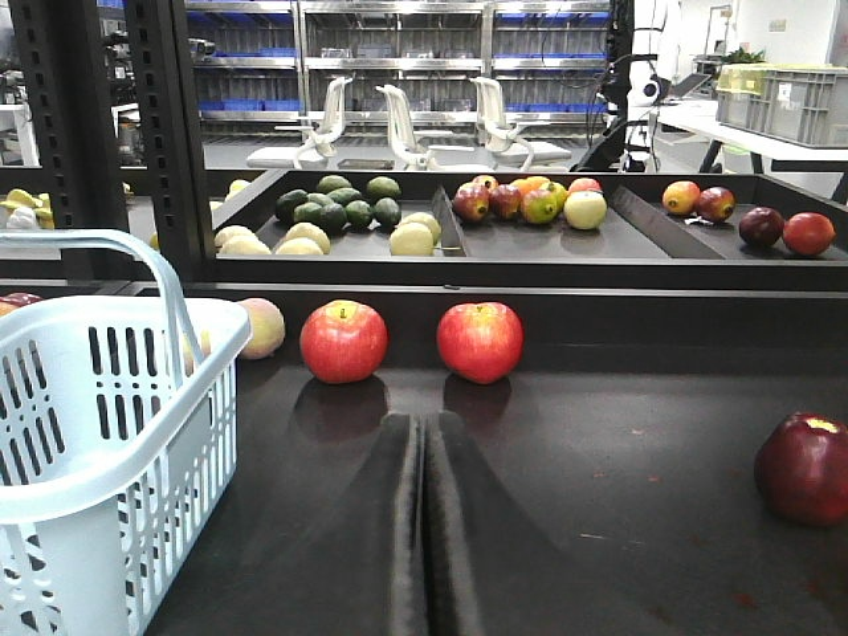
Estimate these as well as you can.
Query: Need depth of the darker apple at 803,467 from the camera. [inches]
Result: 19.4 in or so.
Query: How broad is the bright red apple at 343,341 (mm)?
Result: About 96 mm across.
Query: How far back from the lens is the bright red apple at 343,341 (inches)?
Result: The camera is 27.5 in from the bright red apple at 343,341.
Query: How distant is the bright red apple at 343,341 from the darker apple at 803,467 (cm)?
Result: Just about 42.9 cm.
